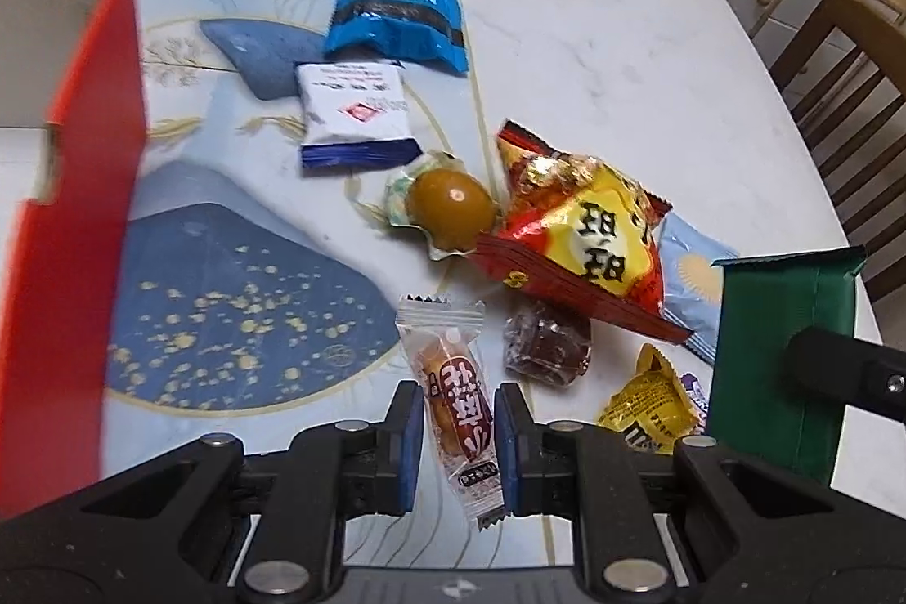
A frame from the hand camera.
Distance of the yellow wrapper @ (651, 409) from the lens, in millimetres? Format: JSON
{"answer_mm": 257}
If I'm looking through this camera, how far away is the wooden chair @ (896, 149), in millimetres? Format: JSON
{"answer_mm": 792}
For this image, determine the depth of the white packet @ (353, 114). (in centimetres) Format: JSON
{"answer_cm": 30.8}
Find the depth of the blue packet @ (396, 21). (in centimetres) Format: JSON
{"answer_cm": 34.7}
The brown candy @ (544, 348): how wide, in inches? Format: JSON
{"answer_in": 1.6}
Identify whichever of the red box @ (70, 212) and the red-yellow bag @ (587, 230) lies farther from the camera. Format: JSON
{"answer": "red-yellow bag"}
